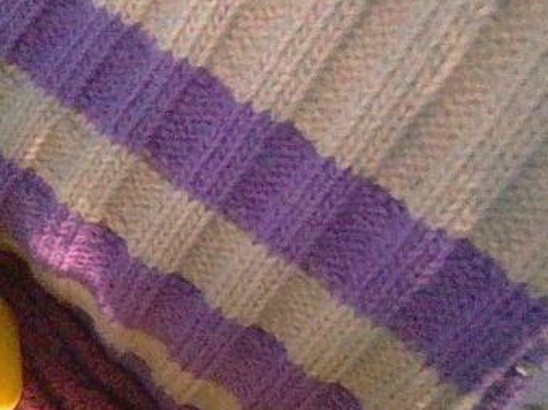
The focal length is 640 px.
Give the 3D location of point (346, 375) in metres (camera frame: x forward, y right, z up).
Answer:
(0.073, 0.008, -0.020)

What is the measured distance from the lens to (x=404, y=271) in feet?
0.234

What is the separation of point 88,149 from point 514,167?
1.91 inches

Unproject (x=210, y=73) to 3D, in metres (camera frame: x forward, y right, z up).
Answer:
(0.076, -0.008, 0.015)

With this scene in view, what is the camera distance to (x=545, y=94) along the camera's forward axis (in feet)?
0.230

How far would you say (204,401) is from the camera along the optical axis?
7.8 cm

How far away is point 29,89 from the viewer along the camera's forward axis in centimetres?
8.0

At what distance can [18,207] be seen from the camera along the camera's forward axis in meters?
0.079

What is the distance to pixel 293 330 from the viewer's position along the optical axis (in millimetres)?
74

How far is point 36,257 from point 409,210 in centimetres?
4.7

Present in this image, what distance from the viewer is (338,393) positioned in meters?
0.073

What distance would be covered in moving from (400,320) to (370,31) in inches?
1.25

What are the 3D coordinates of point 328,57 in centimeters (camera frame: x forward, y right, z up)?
(7.3, 0.6, 1.6)

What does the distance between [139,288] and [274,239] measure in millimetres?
18

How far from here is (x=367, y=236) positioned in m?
0.071

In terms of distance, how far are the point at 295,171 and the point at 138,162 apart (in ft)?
0.062

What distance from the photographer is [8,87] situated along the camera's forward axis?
3.18 inches

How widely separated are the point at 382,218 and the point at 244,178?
0.016 meters
